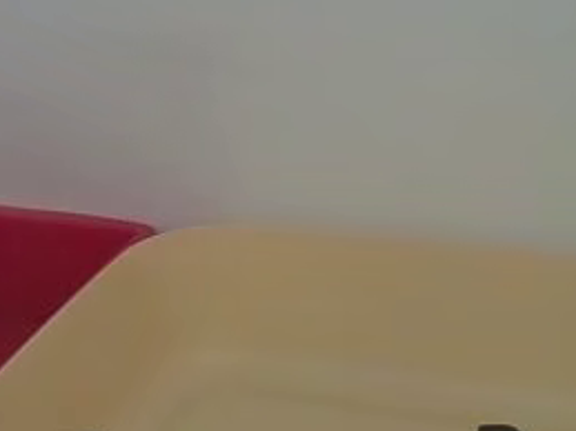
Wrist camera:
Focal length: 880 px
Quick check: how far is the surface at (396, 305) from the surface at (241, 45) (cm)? 15 centimetres
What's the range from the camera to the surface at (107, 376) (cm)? 39 centimetres
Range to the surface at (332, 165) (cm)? 43 centimetres
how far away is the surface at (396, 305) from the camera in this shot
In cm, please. 42 centimetres
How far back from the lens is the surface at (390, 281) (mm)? 421 millimetres
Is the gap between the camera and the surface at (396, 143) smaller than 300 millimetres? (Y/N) N
